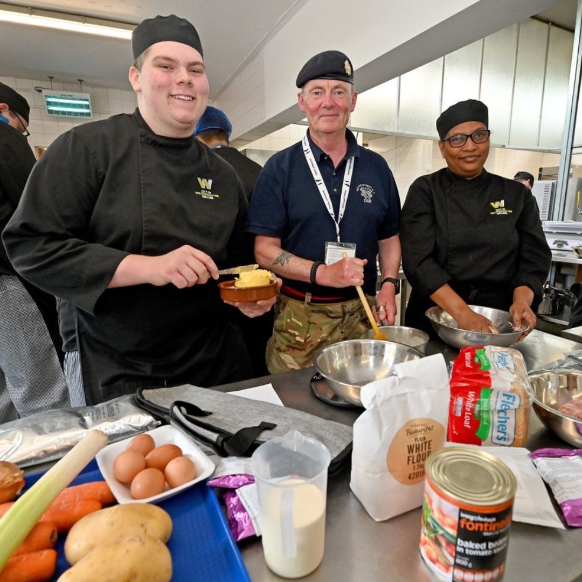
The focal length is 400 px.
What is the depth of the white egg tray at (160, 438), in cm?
74.1
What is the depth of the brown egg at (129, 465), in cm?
69.2
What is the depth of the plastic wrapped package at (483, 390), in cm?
78.8
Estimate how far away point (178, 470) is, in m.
0.695
